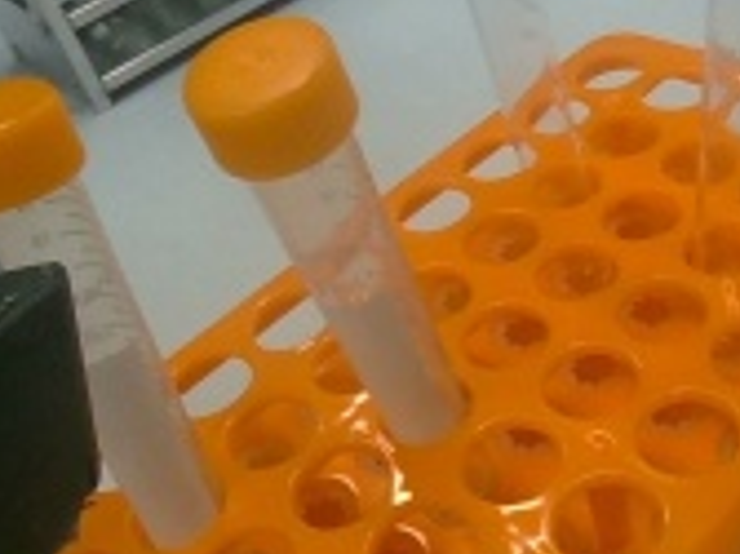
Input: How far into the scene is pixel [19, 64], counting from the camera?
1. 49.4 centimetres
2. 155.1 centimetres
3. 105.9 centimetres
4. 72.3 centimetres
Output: 1. 49.4 centimetres
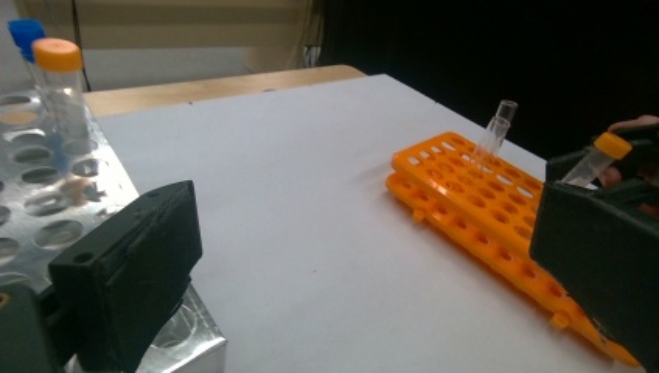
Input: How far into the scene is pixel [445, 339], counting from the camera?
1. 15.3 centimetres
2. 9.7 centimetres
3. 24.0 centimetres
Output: 3. 24.0 centimetres
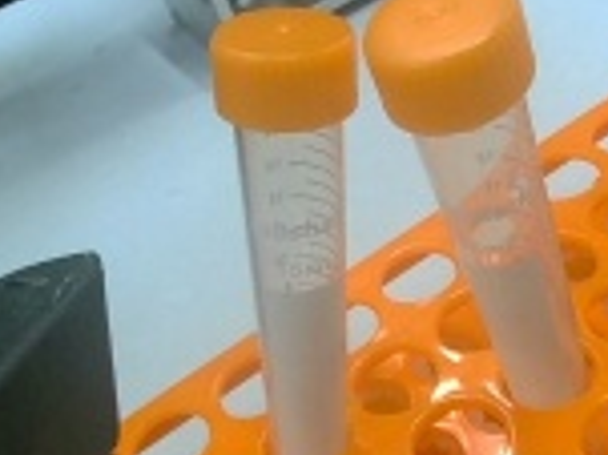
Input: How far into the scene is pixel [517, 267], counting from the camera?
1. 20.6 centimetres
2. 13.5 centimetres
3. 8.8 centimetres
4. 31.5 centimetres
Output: 2. 13.5 centimetres
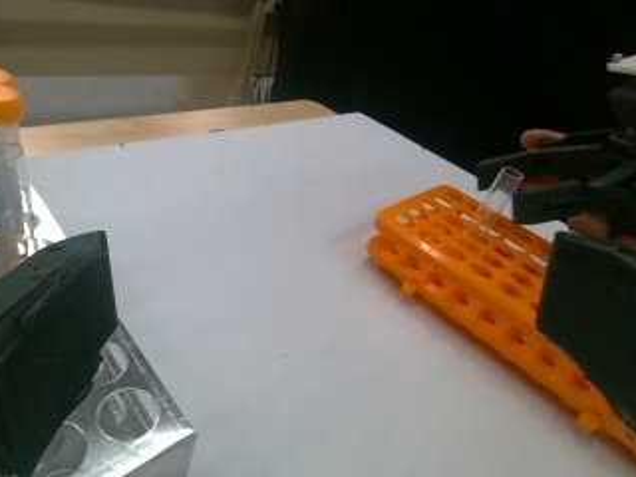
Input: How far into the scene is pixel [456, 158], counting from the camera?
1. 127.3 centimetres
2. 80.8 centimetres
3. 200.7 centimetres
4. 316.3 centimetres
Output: 1. 127.3 centimetres
